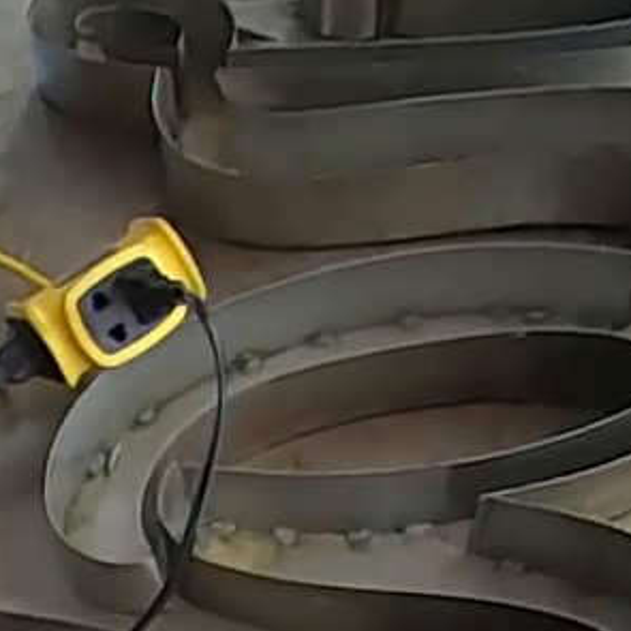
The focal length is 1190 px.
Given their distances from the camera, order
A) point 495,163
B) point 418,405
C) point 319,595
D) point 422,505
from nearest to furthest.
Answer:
point 319,595 → point 422,505 → point 418,405 → point 495,163

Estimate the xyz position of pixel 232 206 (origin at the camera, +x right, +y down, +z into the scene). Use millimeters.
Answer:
(-45, -58, 647)

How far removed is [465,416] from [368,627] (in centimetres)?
13.9

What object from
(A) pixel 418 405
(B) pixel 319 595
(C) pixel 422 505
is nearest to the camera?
(B) pixel 319 595

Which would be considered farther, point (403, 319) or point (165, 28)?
point (165, 28)

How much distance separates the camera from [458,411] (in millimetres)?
598

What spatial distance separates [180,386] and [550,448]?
18.3cm

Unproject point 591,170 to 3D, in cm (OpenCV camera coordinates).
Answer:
(14.4, -7.6, 66.1)

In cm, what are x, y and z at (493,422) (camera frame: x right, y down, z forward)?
(8.7, 5.3, 59.9)

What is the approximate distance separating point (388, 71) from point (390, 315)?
0.491ft

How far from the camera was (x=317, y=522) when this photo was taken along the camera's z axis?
539 mm

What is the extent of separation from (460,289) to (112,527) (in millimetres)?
214

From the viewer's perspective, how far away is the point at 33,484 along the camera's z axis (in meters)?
0.573

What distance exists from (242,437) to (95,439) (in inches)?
2.84

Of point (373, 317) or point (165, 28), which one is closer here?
point (373, 317)

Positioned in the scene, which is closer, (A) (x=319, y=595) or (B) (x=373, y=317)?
(A) (x=319, y=595)

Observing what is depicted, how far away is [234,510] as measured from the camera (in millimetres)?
541

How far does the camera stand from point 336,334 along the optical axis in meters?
0.625

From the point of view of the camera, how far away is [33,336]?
1.779 ft

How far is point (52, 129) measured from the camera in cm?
72.4

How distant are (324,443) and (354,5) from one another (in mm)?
313

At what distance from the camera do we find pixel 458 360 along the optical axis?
0.568m

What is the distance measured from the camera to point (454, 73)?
0.670 metres
